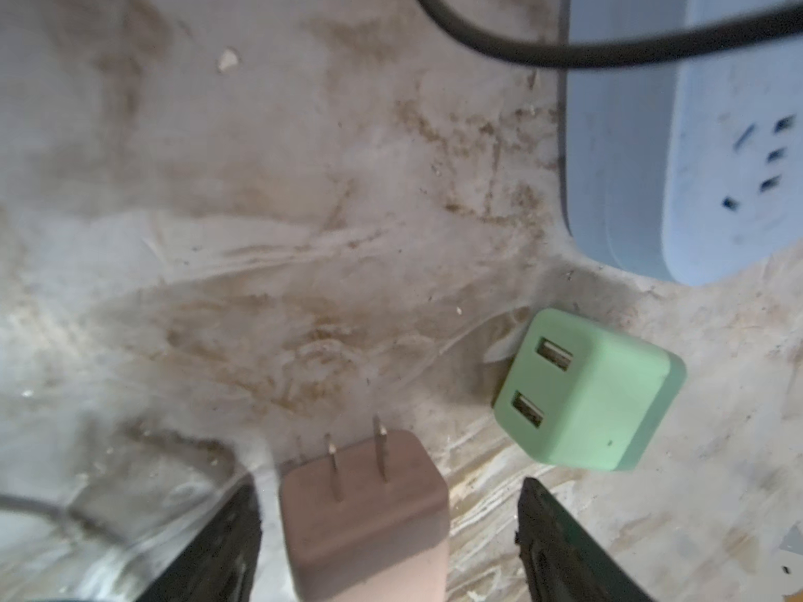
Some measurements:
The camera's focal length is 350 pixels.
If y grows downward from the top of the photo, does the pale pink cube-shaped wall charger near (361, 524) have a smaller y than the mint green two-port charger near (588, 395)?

No.

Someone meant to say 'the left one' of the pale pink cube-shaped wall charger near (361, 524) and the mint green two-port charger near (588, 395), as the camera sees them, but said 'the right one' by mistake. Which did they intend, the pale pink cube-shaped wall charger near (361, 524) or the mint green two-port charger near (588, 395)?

The pale pink cube-shaped wall charger.

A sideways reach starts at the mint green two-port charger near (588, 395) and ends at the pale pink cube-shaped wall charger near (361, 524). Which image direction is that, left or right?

Left.

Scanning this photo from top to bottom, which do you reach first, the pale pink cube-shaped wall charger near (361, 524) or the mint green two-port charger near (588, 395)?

The mint green two-port charger.

